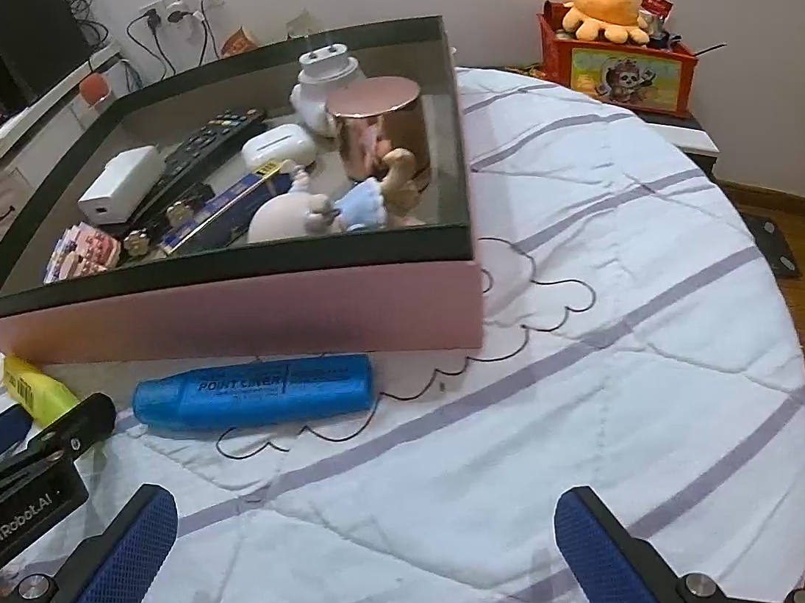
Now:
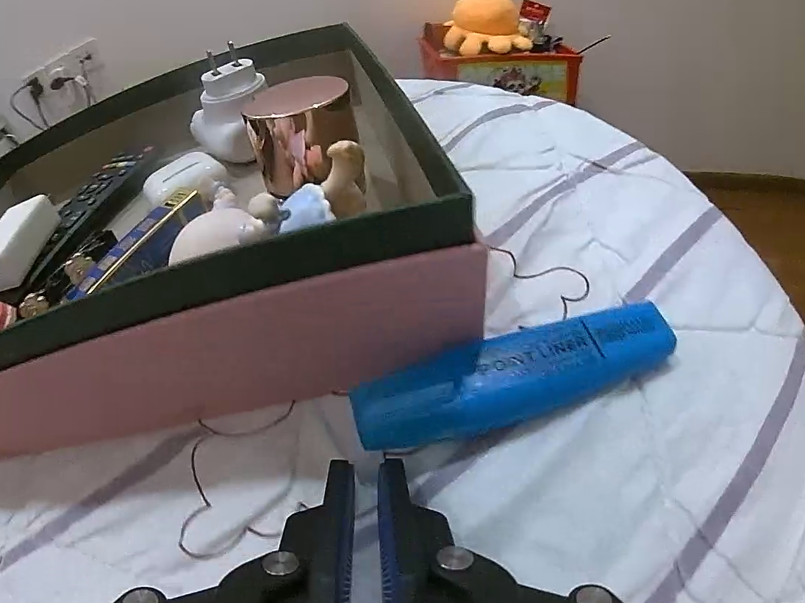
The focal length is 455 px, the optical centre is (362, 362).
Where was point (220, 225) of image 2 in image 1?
[290, 209]
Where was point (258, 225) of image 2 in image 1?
[317, 216]
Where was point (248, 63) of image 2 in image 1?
[343, 49]
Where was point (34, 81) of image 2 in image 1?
[151, 12]
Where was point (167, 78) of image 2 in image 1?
[271, 50]
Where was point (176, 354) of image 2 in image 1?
[240, 305]
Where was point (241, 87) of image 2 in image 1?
[334, 72]
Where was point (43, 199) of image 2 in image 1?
[151, 149]
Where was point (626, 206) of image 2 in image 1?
[659, 232]
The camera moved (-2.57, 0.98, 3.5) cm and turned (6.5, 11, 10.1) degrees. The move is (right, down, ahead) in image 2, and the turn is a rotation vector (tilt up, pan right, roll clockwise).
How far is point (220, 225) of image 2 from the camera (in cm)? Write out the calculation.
Same point in image 1: (290, 209)
Lens distortion: too large to triangulate
Estimated depth ≈ 13.5 cm
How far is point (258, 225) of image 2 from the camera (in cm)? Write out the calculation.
Same point in image 1: (317, 216)
Lens distortion: too large to triangulate
Estimated depth ≈ 12.6 cm
